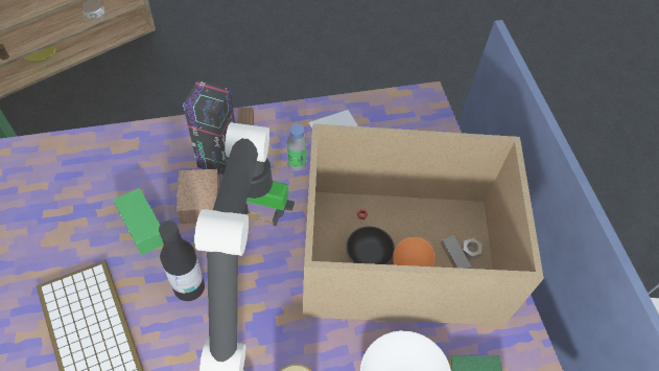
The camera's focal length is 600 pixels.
Query: So is the bottle @ (180, 263) further from the camera than 0.4 m, would you say? (yes/no)
Result: Yes
Query: Say whether the box @ (195, 193) sits closer to the lens than point (437, 124) does. (yes/no)
Result: Yes
Query: Say the depth of the keyboard @ (93, 347). Tell me briefly.
Result: 1.09 m, roughly.
Query: I'm checking: point (408, 175) further than 2.9 m from the camera? (yes/no)
Result: No
